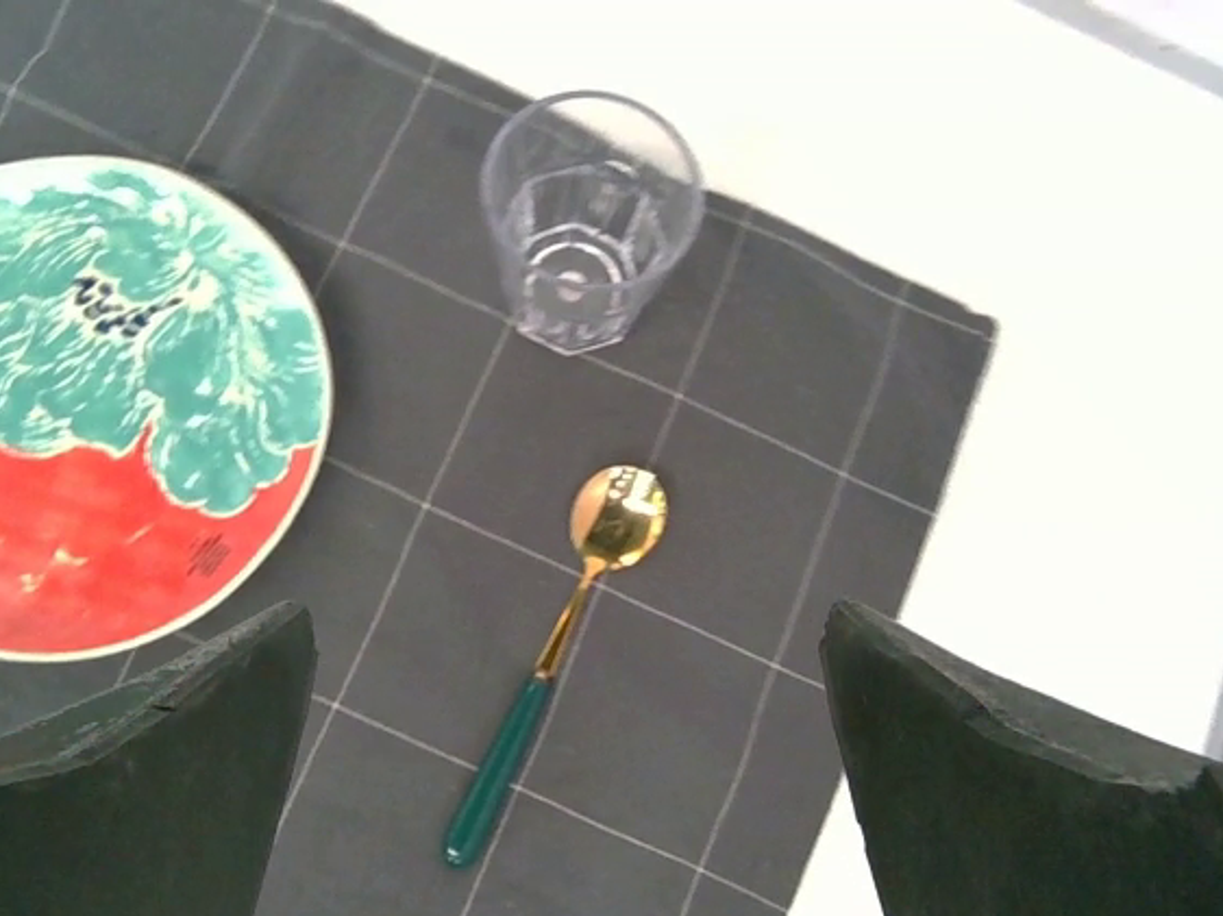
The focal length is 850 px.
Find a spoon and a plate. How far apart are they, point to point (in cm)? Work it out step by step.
Spoon: pixel (621, 505), depth ~ 37.3 cm
Plate: pixel (103, 375), depth ~ 37.0 cm
Offset in the image plane ~ 23.4 cm
Depth offset = 37.3 - 37.0 = 0.3 cm
Distance = sqrt(offset in the image plane**2 + depth offset**2) = sqrt(23.4**2 + 0.3**2) = 23.4 cm
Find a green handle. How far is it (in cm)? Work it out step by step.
Position in the image: (471, 827)
Edge pixels: (452, 865), (545, 680)
Span in the image = sqrt((545 - 452)**2 + (865 - 680)**2) = 207 px
Physical span ~ 8.5 cm
Distance = focal length * physical span / span in the image = 850 * 8.5 / 207 = 34.9 cm
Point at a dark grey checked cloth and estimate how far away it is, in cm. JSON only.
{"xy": [799, 381], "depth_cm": 41.0}
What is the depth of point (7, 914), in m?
0.068
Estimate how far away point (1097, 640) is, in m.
0.405
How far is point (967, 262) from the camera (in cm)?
43.3
